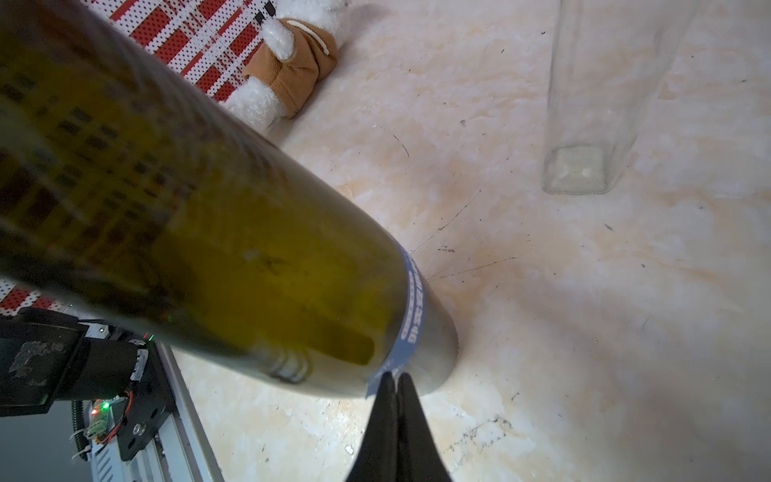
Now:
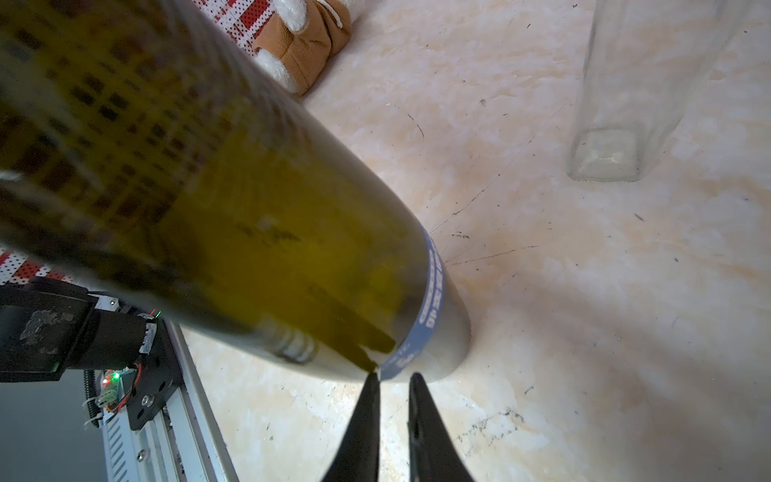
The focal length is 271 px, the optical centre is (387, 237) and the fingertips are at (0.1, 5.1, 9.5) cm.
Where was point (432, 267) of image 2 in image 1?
[412, 287]
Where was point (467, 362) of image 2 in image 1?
[456, 372]
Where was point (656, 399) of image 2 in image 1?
[632, 398]
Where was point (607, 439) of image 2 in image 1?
[589, 439]
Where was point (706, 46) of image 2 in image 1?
[652, 70]
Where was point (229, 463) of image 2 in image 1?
out of view
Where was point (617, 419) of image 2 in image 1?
[597, 420]
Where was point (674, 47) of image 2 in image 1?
[631, 71]
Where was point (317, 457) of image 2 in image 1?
[313, 476]
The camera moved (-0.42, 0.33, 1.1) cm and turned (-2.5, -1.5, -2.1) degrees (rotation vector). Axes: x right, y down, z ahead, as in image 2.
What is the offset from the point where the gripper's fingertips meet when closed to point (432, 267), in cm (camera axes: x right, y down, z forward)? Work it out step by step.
Match in image 1: (412, 287)
Lens distortion: small
Corrected for the turn = (412, 287) rotated by (2.5, 1.5, 2.1) degrees = (417, 276)
Disparity in x = 417 - 432 = -15 px
Pixels from centre = 417 - 387 = 30 px
Depth = (focal length * move right - pixels from centre * move ahead) / disparity = (271 * (-0.42) - 30 * 1.1) / (-15) = (-113.82 - 33) / (-15) = -146.82 / (-15) = 9.8 cm
Right of the camera = (x - centre x) * depth / focal length = (432 - 387) * 9.8 / 271 = 1.6 cm
Down from the camera = (y - centre y) * depth / focal length = (267 - 237) * 9.8 / 271 = 1.1 cm
Offset = (right, down, depth) - fingertips = (1.6, 1.1, 9.8) - (0.1, 5.1, 9.5) = (1.5, -4.0, 0.3) cm
Would closing now pinch that exact spot? no
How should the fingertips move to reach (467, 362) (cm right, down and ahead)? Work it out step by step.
Match in image 1: (456, 372)
Lens distortion: small, but non-square pixels can throw off triangulation
Estimated depth ~ 21.1 cm
Right of the camera ~ 6.2 cm
Down from the camera ~ 9.1 cm
Offset = (right, down, depth) - fingertips = (6.2, 9.1, 21.1) - (0.1, 5.1, 9.5) = (6.1, 4.0, 11.6) cm
Would closing now pinch that exact spot? no
